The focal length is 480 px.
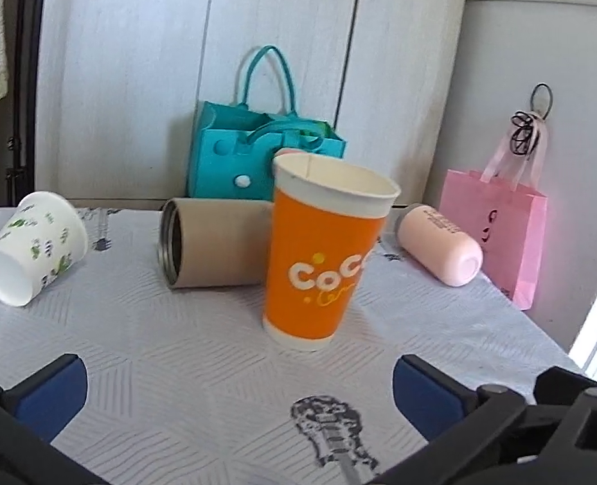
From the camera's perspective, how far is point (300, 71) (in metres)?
1.048

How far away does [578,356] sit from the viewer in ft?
2.896

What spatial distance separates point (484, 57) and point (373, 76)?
1.062 ft

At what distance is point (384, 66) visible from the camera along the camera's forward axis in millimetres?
1131

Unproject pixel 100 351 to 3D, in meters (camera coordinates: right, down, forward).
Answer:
(-0.133, 0.075, 0.300)

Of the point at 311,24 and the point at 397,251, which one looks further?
the point at 311,24

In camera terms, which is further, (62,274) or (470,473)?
(62,274)

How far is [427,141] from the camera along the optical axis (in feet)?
4.237

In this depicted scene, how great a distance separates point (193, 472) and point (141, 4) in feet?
2.943

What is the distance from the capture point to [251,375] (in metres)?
0.316

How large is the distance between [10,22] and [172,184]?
0.540m

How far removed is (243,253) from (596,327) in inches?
33.00

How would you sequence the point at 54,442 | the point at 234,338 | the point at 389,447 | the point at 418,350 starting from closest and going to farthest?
the point at 54,442
the point at 389,447
the point at 234,338
the point at 418,350

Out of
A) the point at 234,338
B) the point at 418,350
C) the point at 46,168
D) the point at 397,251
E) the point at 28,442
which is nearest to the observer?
the point at 28,442

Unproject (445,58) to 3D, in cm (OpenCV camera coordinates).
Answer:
(41.2, -49.4, 119.9)

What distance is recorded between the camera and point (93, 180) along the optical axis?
0.957 m

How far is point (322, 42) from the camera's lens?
3.409 ft

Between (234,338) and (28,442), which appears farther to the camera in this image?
(234,338)

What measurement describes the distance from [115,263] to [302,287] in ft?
0.596

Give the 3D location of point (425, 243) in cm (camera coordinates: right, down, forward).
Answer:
(14.5, 0.0, 53.4)

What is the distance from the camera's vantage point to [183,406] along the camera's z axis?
10.77 inches

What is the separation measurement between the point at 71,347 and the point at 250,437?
137mm

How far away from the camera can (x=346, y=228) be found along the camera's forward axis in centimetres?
30.8
